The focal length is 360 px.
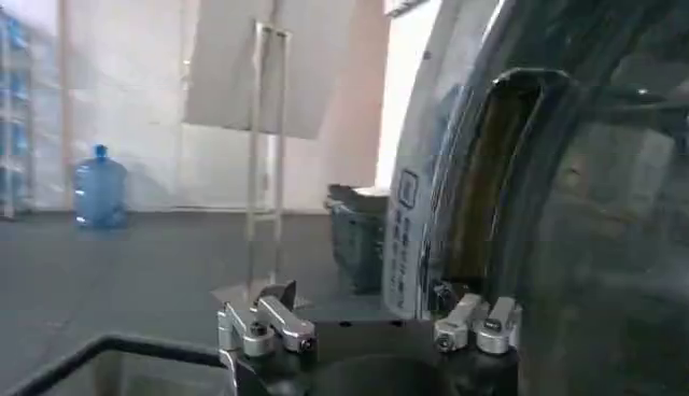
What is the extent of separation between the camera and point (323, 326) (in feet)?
0.46

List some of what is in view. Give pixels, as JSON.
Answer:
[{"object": "water bottle", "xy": [100, 185]}]
